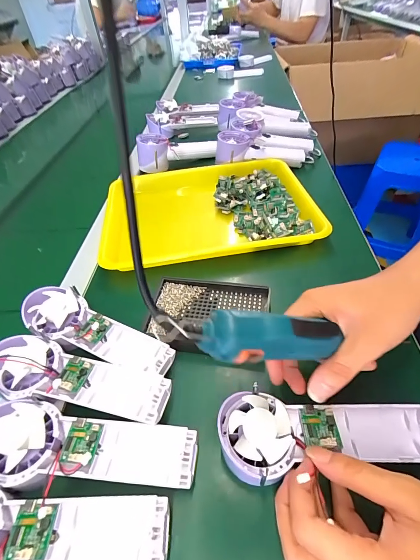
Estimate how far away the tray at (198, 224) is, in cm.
49.6
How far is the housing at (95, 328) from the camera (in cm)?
30.9
